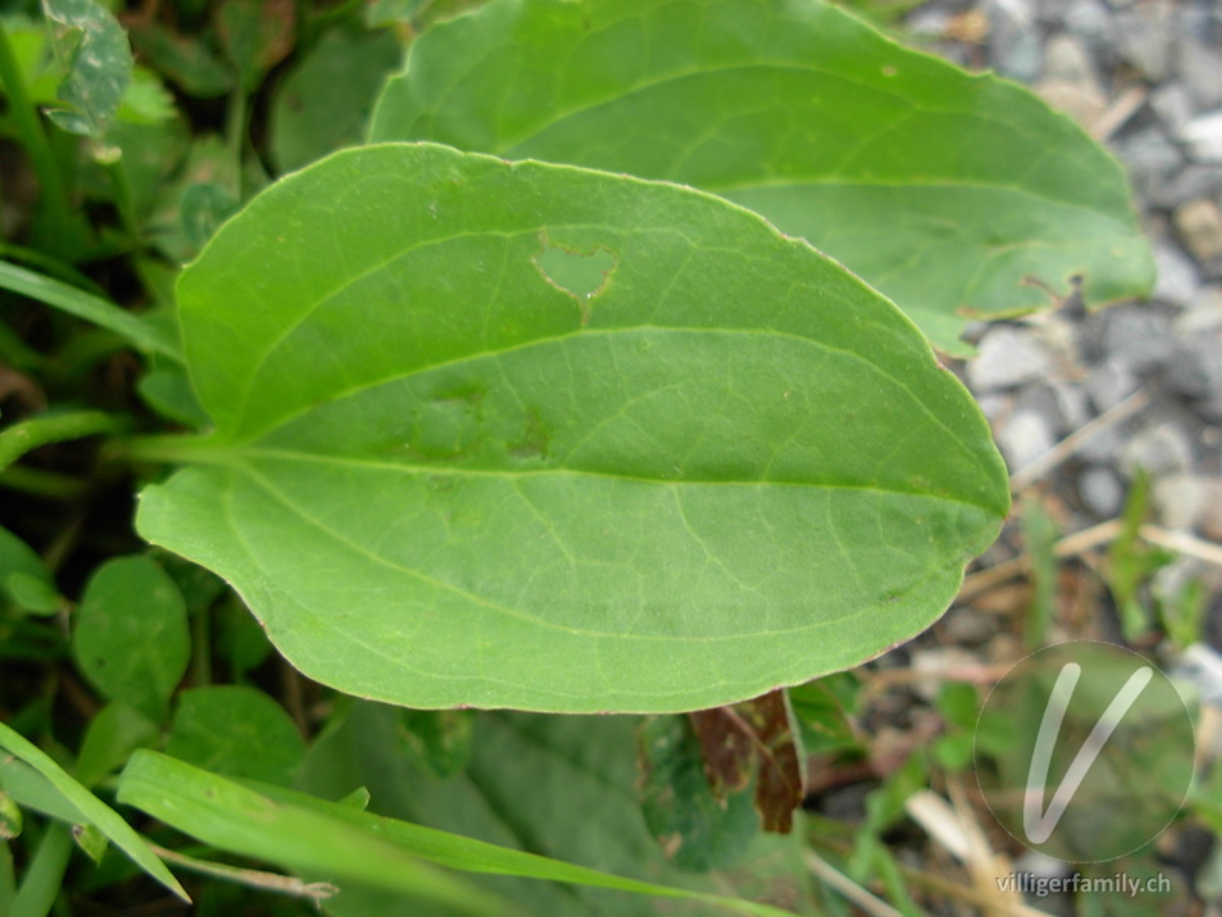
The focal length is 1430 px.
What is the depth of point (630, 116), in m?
0.201
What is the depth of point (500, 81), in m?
0.198
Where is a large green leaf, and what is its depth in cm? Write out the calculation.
Pixel: (559, 443)
Opposite edges: (193, 376), (999, 511)
Size in pixels = √((999 - 193)² + (511 - 376)²) = 817 px
True size ≈ 9.5 cm
Depth = focal length × true size / size in pixels = 1430 × 9.5 / 817 = 16.6 cm
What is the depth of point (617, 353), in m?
0.169
